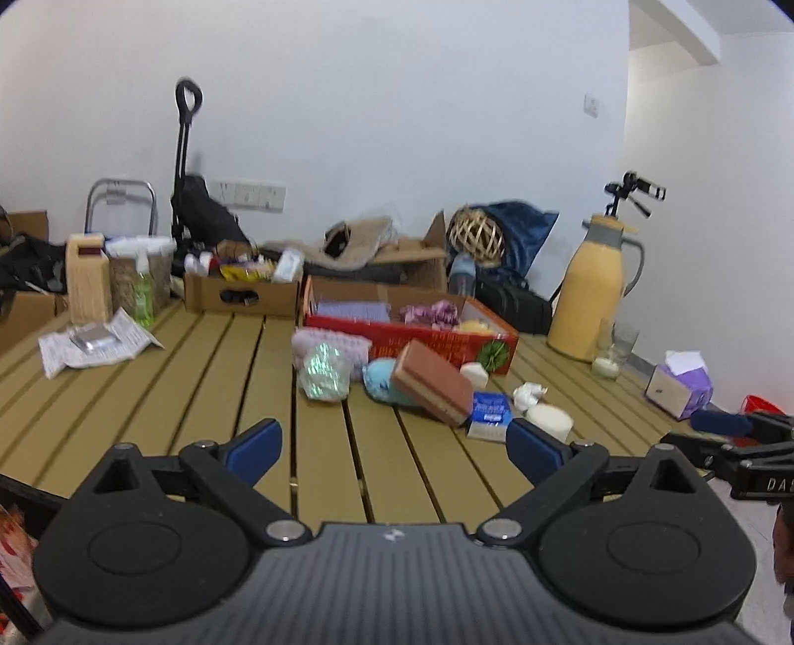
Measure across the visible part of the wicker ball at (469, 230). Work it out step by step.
True size ≈ 21.2 cm
Edge pixels: (451, 219), (504, 252)
Apparent size = √((504 − 451)² + (252 − 219)²) = 62 px
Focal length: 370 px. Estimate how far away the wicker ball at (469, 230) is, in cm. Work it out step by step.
Distance from the camera = focal length × true size ÷ apparent size = 370 × 21.2 ÷ 62 = 126.5 cm
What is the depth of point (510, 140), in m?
1.225
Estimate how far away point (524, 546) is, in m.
0.057
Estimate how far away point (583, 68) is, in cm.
116.2
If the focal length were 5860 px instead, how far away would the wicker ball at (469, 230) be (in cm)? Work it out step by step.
Distance from the camera = focal length × true size ÷ apparent size = 5860 × 21.2 ÷ 62 = 2003.7 cm
